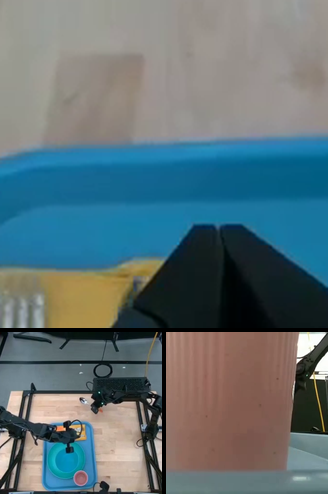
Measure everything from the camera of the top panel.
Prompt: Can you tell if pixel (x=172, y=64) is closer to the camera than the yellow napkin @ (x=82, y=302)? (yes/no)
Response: no

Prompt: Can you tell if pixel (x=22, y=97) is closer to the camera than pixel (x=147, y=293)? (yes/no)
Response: no

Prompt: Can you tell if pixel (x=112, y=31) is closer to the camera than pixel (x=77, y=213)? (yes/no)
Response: no

